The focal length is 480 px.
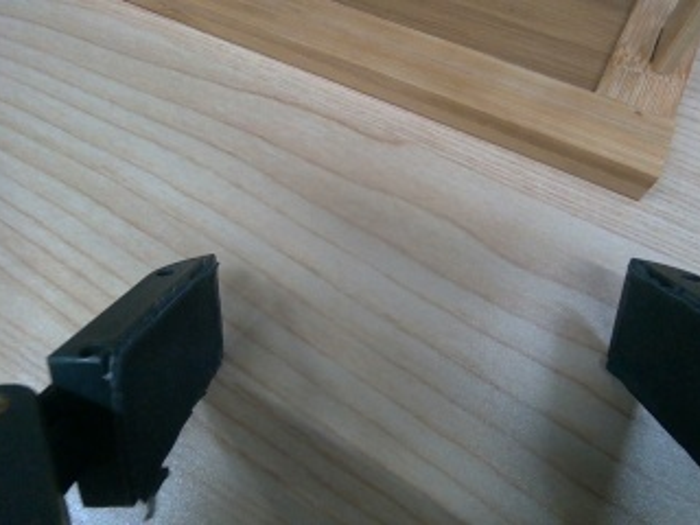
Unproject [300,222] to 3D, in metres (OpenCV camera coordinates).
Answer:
(-0.012, -0.010, 0.118)

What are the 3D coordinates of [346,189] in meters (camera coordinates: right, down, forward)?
(-0.001, -0.019, 0.121)

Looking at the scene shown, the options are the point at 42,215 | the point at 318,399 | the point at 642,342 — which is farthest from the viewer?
the point at 42,215

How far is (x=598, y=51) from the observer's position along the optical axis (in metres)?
0.133

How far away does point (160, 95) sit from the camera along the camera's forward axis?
0.455ft

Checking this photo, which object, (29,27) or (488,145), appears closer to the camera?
(488,145)

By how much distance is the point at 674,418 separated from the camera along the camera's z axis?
71 mm

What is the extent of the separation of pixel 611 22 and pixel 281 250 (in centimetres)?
12.0

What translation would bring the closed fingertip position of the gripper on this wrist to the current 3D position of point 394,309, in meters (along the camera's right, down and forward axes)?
(-0.003, 0.004, -0.006)

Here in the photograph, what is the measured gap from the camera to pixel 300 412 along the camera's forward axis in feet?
0.319

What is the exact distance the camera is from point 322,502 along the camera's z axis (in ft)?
0.294

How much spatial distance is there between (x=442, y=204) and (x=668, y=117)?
2.41 inches

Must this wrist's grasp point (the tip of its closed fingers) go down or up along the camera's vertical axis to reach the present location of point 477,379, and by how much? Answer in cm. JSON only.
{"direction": "down", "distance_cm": 1.8}

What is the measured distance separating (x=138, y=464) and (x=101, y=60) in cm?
13.0

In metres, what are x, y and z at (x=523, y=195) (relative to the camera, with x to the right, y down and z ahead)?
(0.044, -0.017, 0.119)

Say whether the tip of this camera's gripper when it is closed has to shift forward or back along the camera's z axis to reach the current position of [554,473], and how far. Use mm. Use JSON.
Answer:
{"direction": "back", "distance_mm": 22}

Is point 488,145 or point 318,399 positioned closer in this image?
point 318,399

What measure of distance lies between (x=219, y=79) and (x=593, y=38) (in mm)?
111

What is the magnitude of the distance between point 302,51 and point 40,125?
76mm

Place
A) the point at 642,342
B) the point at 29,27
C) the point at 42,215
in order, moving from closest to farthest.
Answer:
the point at 642,342, the point at 42,215, the point at 29,27

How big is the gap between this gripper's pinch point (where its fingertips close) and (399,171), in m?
0.032

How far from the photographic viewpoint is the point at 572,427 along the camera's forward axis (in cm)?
9.3

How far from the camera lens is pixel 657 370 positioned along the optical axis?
0.246 ft

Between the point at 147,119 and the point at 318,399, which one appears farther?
the point at 147,119

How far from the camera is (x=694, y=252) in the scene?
0.110 metres

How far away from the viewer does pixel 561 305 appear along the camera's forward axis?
0.105 metres

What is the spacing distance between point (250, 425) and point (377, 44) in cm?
10.3
